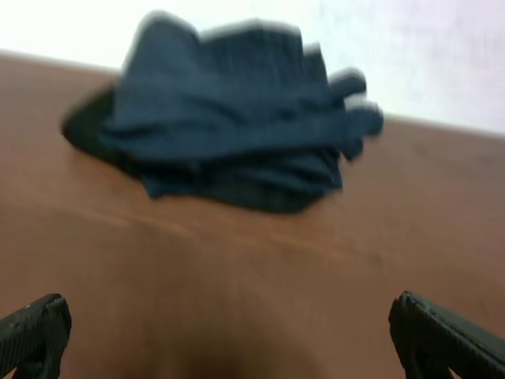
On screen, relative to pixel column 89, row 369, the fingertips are higher.
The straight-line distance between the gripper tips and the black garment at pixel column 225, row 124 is 222 mm.
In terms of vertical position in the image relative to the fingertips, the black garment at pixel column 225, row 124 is further up.
